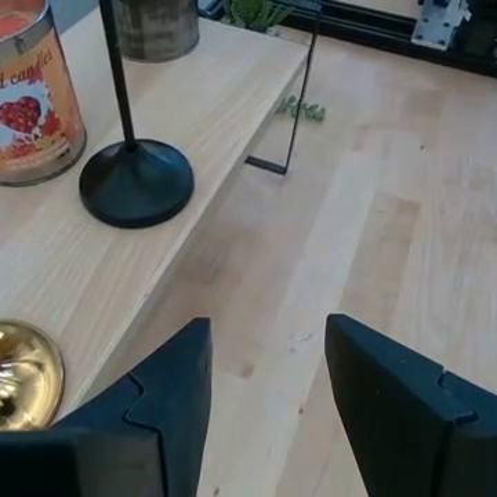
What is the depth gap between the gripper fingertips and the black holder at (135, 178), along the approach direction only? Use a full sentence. Only counting the approach direction, the black holder at (135, 178) is forward of the fingertip plane by 15.4 cm.
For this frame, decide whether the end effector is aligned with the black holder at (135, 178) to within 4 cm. no
